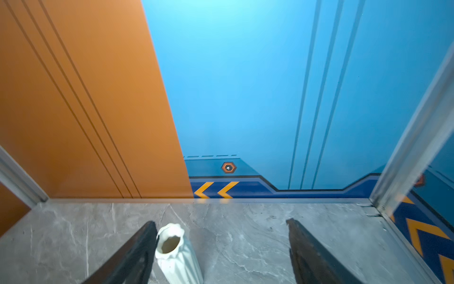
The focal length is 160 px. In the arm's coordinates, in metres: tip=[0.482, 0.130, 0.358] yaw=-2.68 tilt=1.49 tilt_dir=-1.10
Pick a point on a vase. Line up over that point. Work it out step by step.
Vase: at (177, 256)
Going straight down, the gripper lands: below the picture
Error right in the picture ≈ -0.093 m
Error up in the picture ≈ 0.073 m
Picture right, in the arm's axes = (cos(yaw), sin(yaw)) = (cos(-2.68), sin(-2.68)) = (-0.895, -0.445)
Picture up, in the arm's axes = (-sin(yaw), cos(yaw)) = (0.445, -0.895)
Move = error right × picture right + error up × picture up = -0.093 × (-0.895, -0.445) + 0.073 × (0.445, -0.895) = (0.116, -0.024) m
Goal = tip + move = (0.482, 0.130) + (0.116, -0.024) = (0.598, 0.106) m
Distance to move = √(0.116² + (-0.024)²) = 0.118 m
Lined up before the move (within 0.02 m)? 0.118 ≥ 0.02, so no
